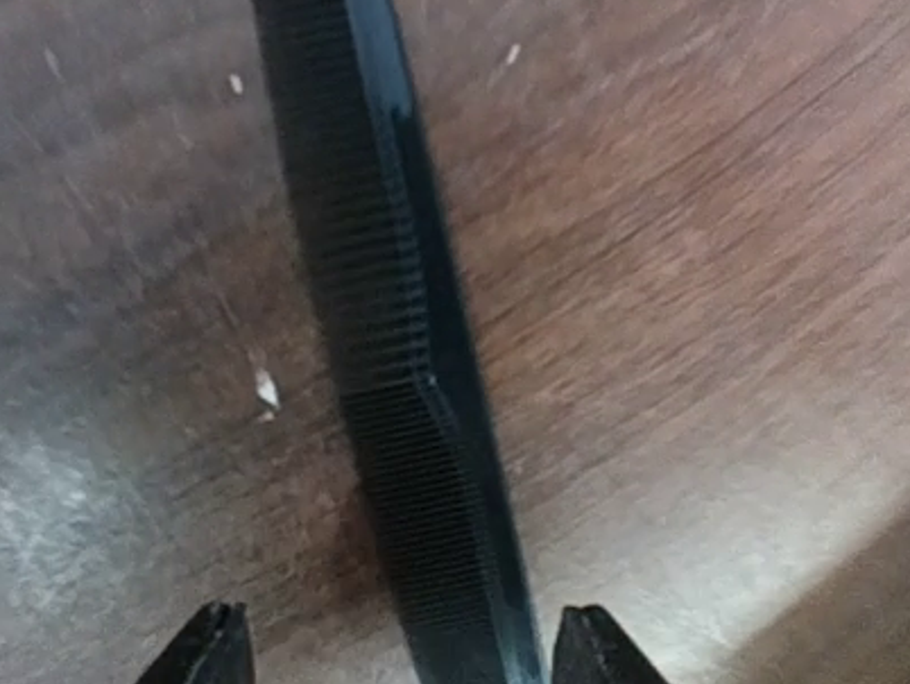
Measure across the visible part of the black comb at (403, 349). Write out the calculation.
Physical size ≈ 2.4 cm
Edges: (330, 366), (469, 334)
Apparent size = sqrt((469 - 330)^2 + (366 - 334)^2) = 143 px
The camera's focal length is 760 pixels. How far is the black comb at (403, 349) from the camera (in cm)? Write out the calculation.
Depth = focal length * physical size / apparent size = 760 * 2.4 / 143 = 12.8 cm
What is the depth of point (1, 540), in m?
0.121
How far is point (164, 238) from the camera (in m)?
0.128
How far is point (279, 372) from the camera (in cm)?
12.6
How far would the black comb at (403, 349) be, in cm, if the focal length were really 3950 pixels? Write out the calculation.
Depth = focal length * physical size / apparent size = 3950 * 2.4 / 143 = 66.3 cm
